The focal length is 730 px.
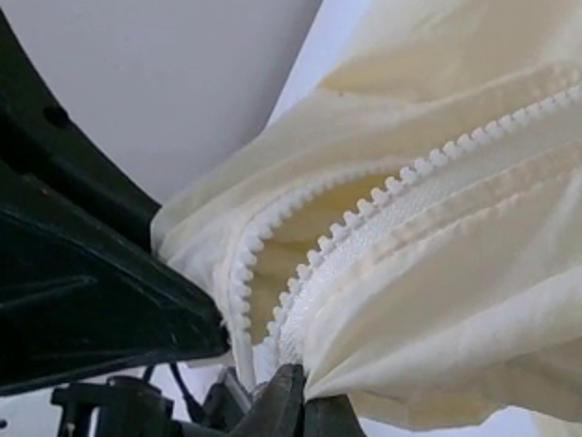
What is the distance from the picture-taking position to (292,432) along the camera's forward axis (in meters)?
0.104

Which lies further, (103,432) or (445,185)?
(103,432)

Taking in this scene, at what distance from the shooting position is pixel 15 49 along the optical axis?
22.1 cm

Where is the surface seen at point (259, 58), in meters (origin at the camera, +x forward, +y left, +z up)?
(0.799, 0.033, 0.169)

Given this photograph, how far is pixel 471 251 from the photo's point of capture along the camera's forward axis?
0.146 m

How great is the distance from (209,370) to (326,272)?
22.14 inches

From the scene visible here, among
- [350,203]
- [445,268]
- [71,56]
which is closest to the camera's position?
[445,268]

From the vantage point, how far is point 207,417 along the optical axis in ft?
2.137

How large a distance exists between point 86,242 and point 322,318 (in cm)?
6.8

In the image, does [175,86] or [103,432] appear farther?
[175,86]

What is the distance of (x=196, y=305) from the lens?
0.174 metres

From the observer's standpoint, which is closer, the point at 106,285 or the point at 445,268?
the point at 445,268

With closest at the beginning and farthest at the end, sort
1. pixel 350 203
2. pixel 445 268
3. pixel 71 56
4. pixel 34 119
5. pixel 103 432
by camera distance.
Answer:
pixel 445 268 → pixel 350 203 → pixel 34 119 → pixel 103 432 → pixel 71 56

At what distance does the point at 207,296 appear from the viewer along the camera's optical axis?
17.6 cm

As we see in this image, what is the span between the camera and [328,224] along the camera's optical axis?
16.9cm

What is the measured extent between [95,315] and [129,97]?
23.85 inches

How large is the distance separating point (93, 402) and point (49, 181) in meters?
0.334

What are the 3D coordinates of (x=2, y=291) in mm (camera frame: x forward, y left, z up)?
(196, 76, -19)

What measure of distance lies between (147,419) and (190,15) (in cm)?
43.0

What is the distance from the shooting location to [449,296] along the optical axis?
0.145 m

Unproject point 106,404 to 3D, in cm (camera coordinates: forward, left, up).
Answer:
(49.7, 12.6, -12.7)

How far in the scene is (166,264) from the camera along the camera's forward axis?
0.600 ft

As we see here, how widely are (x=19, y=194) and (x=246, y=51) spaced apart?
0.630 m
